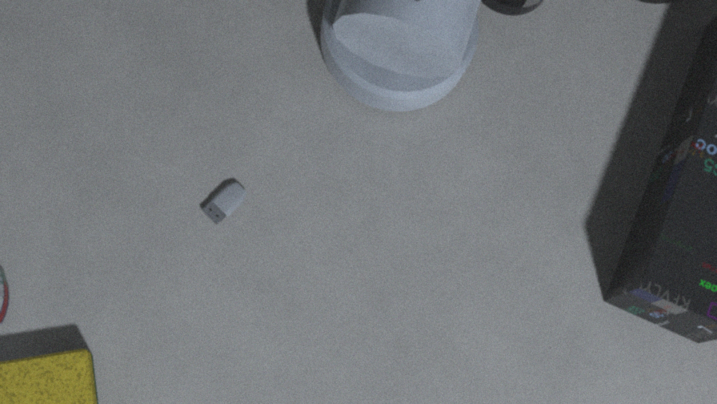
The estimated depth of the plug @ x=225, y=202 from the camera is 711 mm.
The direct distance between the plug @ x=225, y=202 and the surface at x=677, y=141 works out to 310 mm.
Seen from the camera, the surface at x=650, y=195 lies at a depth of 731 mm.
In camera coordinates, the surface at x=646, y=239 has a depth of 695 mm.
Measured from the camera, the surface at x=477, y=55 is 761 mm away.
